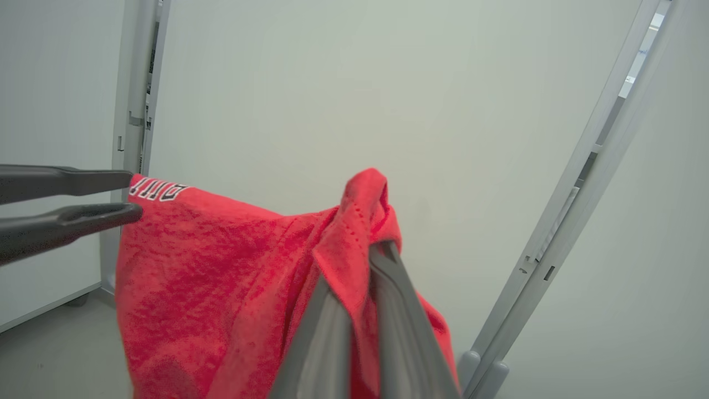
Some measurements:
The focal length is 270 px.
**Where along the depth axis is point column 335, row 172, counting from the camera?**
0.637 metres

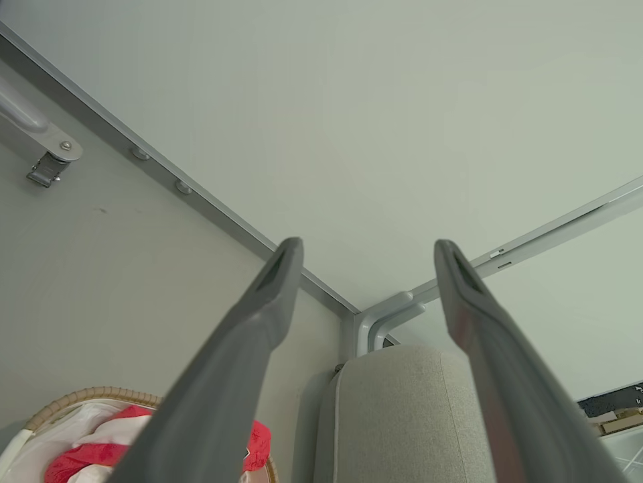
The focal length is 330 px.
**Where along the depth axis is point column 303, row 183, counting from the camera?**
0.693 metres

